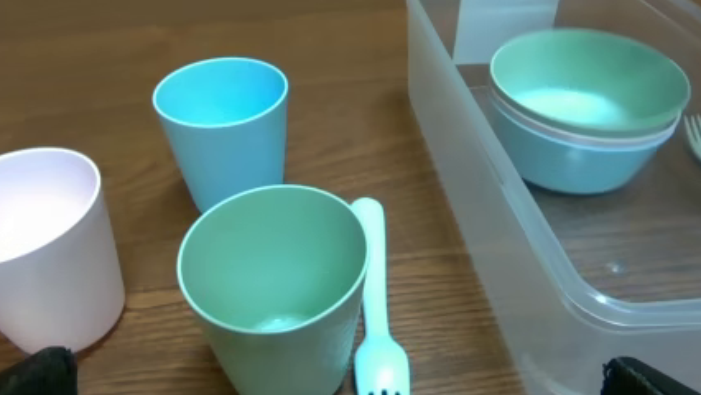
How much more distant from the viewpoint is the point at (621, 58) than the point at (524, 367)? Approximately 0.124 m
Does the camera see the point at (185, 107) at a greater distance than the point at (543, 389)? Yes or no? Yes
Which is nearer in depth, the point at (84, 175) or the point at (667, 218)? The point at (84, 175)
